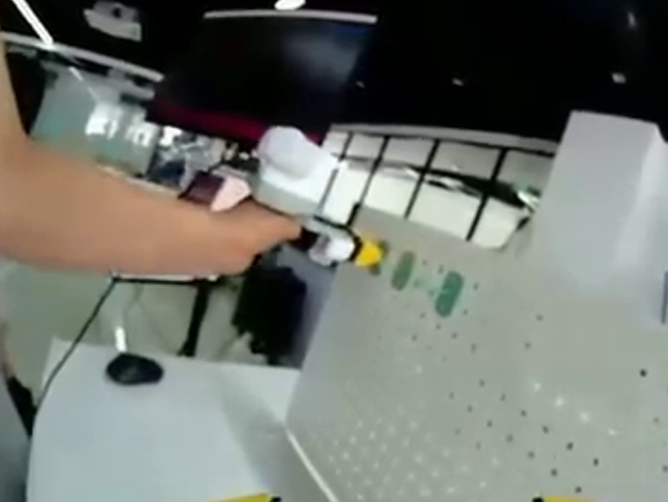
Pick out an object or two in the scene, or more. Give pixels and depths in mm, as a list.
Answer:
- white table [132,489]: 358 mm

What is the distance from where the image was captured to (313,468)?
51.0 cm

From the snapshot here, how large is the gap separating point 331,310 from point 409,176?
4.589 meters

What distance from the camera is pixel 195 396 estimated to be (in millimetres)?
608

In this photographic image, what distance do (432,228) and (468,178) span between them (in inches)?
165.27

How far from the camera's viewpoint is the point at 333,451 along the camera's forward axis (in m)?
0.483

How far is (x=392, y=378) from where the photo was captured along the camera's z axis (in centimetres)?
42.8

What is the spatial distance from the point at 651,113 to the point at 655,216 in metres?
0.745

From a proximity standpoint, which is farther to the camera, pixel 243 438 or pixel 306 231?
pixel 243 438

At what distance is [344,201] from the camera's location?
5399 mm

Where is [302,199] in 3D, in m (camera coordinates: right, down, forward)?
(-0.031, -0.049, 0.384)

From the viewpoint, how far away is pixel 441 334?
38.5cm

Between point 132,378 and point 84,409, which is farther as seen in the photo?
point 132,378

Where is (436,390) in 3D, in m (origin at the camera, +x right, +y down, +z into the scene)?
(0.099, 0.137, 0.371)

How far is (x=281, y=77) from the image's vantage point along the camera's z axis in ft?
2.708

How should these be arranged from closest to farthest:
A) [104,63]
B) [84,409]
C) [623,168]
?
[84,409], [623,168], [104,63]

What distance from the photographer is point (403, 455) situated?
38.2 cm

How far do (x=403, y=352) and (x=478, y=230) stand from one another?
3885 millimetres
